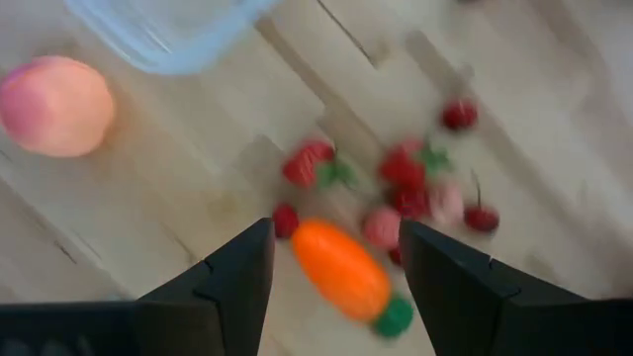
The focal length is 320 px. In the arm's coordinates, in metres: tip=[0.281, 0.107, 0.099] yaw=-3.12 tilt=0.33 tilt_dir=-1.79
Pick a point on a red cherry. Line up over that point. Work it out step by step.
Red cherry: pixel (460, 115)
Where the gripper would land: (317, 198)
Gap right in the picture: about 0.093 m
Gap up in the picture: about 0.056 m
Picture right, in the arm's axes = (cos(yaw), sin(yaw)) = (cos(-3.12), sin(-3.12)) = (-1.000, -0.022)
Picture up, in the arm's axes = (-sin(yaw), cos(yaw)) = (0.022, -1.000)
Move = gap right * picture right + gap up * picture up = 0.093 * (-1.000, -0.022) + 0.056 * (0.022, -1.000) = (-0.092, -0.058) m
Target = tip + move = (0.281, 0.107) + (-0.092, -0.058) = (0.189, 0.049) m
Distance to move = sqrt((-0.092)^2 + (-0.058)^2) = 0.109 m
Lined up before the move (within 0.02 m)? 0.109 >= 0.02, so no
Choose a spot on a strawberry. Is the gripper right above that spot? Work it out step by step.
Strawberry: pixel (307, 169)
Where the gripper would land: (317, 198)
Gap right in the picture: about -0.009 m
Gap up in the picture: about 0.020 m
Picture right, in the arm's axes = (cos(yaw), sin(yaw)) = (cos(-3.12), sin(-3.12)) = (-1.000, -0.022)
Picture up, in the arm's axes = (-sin(yaw), cos(yaw)) = (0.022, -1.000)
Move = gap right * picture right + gap up * picture up = -0.009 * (-1.000, -0.022) + 0.020 * (0.022, -1.000) = (0.009, -0.020) m
Target = tip + move = (0.281, 0.107) + (0.009, -0.020) = (0.290, 0.087) m
Distance to move = sqrt(0.009^2 + (-0.020)^2) = 0.022 m
Lined up (within 0.02 m)? 0.022 >= 0.02, so no
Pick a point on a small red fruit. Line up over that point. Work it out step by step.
Small red fruit: pixel (284, 214)
Where the gripper would land: (317, 198)
Gap right in the picture: about -0.022 m
Gap up in the picture: about -0.008 m
Picture right, in the arm's axes = (cos(yaw), sin(yaw)) = (cos(-3.12), sin(-3.12)) = (-1.000, -0.022)
Picture up, in the arm's axes = (-sin(yaw), cos(yaw)) = (0.022, -1.000)
Move = gap right * picture right + gap up * picture up = -0.022 * (-1.000, -0.022) + (-0.008) * (0.022, -1.000) = (0.022, 0.008) m
Target = tip + move = (0.281, 0.107) + (0.022, 0.008) = (0.303, 0.115) m
Distance to move = sqrt(0.022^2 + 0.008^2) = 0.023 m
Lined up before the move (within 0.02 m)? 0.023 >= 0.02, so no
